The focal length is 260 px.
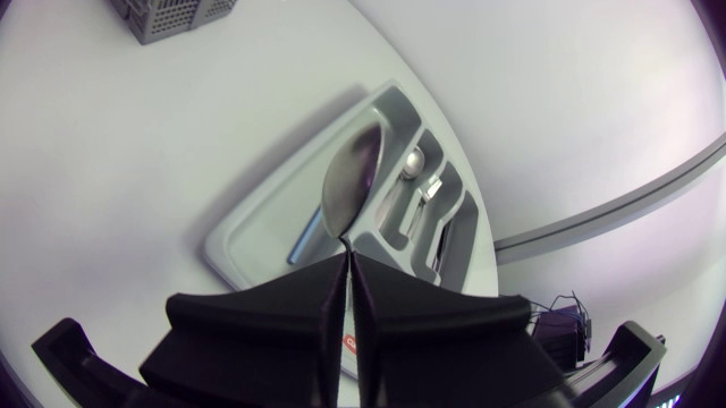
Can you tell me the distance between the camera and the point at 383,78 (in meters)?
0.483

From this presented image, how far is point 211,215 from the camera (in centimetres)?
19.3

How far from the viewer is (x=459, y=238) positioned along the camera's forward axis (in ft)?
1.348

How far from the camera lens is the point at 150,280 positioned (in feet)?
0.457

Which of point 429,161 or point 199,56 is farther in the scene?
point 429,161

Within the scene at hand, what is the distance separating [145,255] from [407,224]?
0.954 ft

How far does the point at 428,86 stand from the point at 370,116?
356 millimetres

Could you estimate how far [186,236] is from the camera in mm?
172

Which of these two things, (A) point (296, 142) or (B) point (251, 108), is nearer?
(B) point (251, 108)

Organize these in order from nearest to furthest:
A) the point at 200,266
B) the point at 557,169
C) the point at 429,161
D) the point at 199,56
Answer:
the point at 200,266 < the point at 199,56 < the point at 429,161 < the point at 557,169

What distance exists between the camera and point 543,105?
53.0cm

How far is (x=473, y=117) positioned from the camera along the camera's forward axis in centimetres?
64.9

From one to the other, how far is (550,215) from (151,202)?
1.031 meters

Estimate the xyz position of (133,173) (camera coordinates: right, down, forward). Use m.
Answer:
(-0.177, -0.014, 0.152)

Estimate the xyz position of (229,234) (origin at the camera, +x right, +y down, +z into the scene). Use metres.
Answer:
(-0.087, 0.031, 0.167)

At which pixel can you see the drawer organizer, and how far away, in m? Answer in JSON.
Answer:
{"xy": [255, 231], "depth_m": 0.214}

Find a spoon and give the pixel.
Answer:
[345, 189]

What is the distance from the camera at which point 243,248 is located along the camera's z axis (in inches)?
7.90

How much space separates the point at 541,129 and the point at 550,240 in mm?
310
